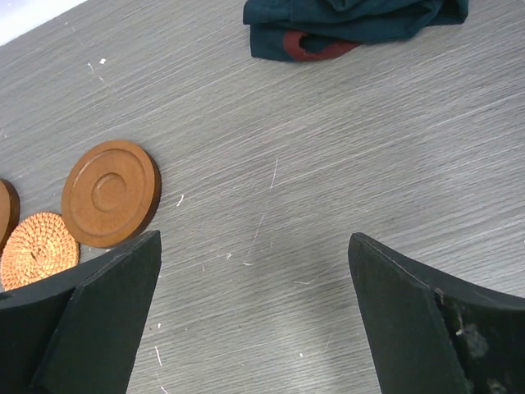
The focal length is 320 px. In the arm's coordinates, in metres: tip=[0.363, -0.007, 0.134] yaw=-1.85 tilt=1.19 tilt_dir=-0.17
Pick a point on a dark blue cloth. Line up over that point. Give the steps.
Dark blue cloth: pixel (353, 25)
Where the gripper would land: (296, 265)
Error right in the image ≈ 0.061 m
Error up in the image ≈ 0.194 m
Image right, in the arm's axes = (cos(yaw), sin(yaw)) = (cos(-1.85), sin(-1.85)) = (-0.276, -0.961)
Image up, in the arm's axes = (-sin(yaw), cos(yaw)) = (0.961, -0.276)
Move = error right × image right + error up × image up = 0.061 × (-0.276, -0.961) + 0.194 × (0.961, -0.276) = (0.170, -0.112) m
New position = tip + move = (0.363, -0.007) + (0.170, -0.112) = (0.533, -0.119) m
Distance to move = √(0.170² + (-0.112)²) = 0.204 m
Lined up before moving (within 0.02 m)? 0.204 ≥ 0.02, so no
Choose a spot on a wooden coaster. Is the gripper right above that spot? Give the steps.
Wooden coaster: pixel (111, 191)
Where the gripper would land: (296, 265)
Error right in the image ≈ -0.182 m
Error up in the image ≈ 0.077 m
Image right, in the arm's axes = (cos(yaw), sin(yaw)) = (cos(-1.85), sin(-1.85)) = (-0.276, -0.961)
Image up, in the arm's axes = (-sin(yaw), cos(yaw)) = (0.961, -0.276)
Move = error right × image right + error up × image up = -0.182 × (-0.276, -0.961) + 0.077 × (0.961, -0.276) = (0.124, 0.154) m
New position = tip + move = (0.363, -0.007) + (0.124, 0.154) = (0.487, 0.147) m
Distance to move = √(0.124² + 0.154²) = 0.198 m
Lined up (within 0.02 m)? 0.198 ≥ 0.02, so no
